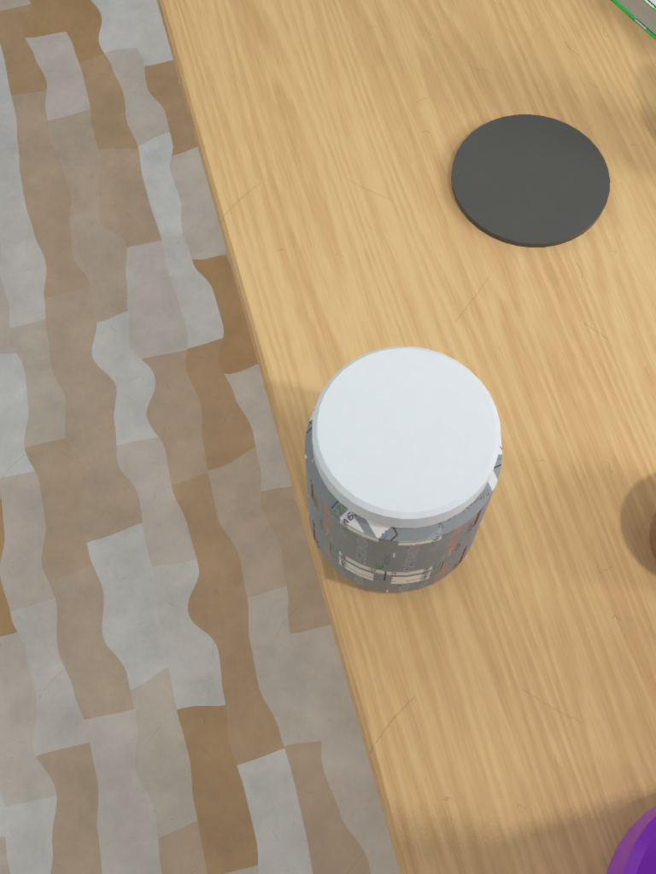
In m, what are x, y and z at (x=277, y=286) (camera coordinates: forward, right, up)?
(0.552, -0.027, 0.080)

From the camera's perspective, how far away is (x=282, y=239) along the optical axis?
564mm

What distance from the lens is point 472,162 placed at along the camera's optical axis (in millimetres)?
579

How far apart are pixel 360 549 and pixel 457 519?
46 mm

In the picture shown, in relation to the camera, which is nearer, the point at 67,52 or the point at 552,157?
the point at 552,157

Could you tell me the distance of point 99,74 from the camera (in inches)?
57.71

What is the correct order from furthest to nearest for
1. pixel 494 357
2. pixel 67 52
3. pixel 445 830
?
pixel 67 52
pixel 494 357
pixel 445 830

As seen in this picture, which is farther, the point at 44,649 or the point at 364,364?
the point at 44,649

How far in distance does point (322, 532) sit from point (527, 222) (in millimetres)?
221

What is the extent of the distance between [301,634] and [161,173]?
0.652 m

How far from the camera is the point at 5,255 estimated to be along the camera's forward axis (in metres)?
1.347

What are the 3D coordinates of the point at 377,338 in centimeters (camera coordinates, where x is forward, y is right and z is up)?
(54.0, 2.6, 5.1)

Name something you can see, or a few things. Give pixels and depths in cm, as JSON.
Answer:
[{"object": "coaster", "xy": [530, 181], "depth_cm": 57.4}]

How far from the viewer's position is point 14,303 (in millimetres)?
1319

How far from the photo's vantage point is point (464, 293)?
1.806ft

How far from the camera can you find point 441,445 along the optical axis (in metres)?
0.404

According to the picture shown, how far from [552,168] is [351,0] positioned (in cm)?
16.9

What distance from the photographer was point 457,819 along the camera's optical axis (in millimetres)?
447
